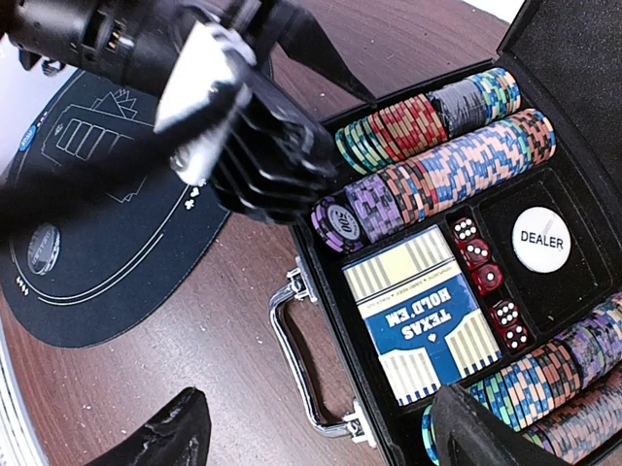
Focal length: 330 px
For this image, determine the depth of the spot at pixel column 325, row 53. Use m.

0.141

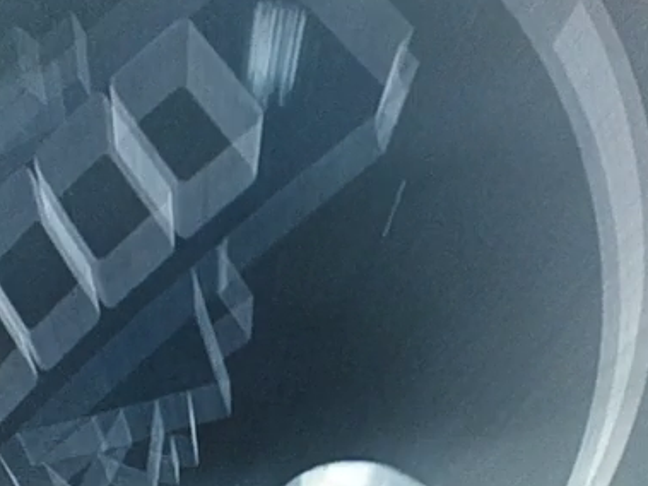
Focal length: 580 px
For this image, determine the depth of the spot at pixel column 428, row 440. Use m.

0.168

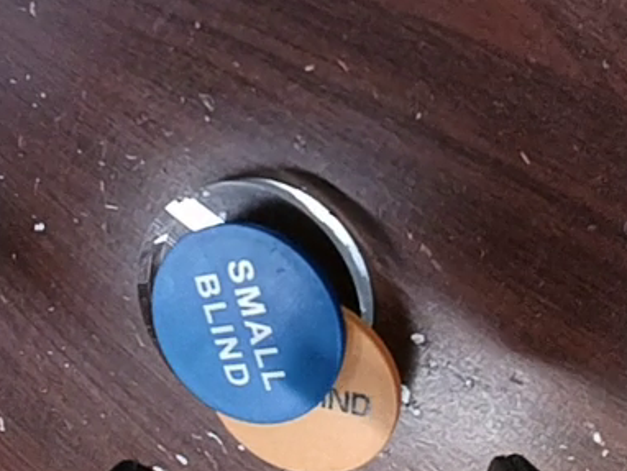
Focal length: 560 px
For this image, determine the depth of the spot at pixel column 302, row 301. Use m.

0.116

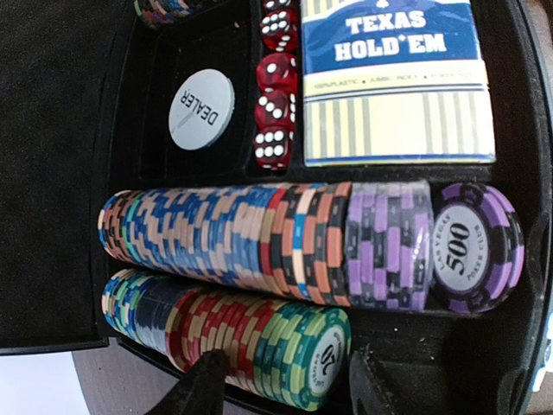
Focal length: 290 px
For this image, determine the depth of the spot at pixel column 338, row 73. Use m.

0.093

